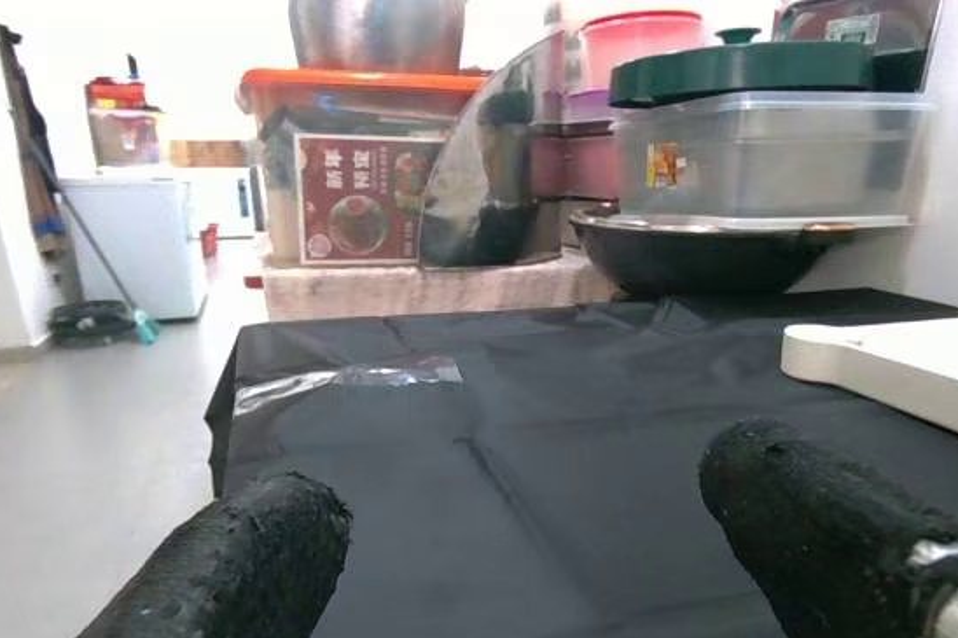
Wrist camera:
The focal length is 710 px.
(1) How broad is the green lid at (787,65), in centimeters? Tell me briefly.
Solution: The width of the green lid at (787,65) is 5.1 centimeters.
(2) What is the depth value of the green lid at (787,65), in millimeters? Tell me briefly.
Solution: The distance between the lens and the green lid at (787,65) is 780 millimeters.
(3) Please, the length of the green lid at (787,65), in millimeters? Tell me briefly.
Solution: Physically, the green lid at (787,65) is about 293 millimeters in length.
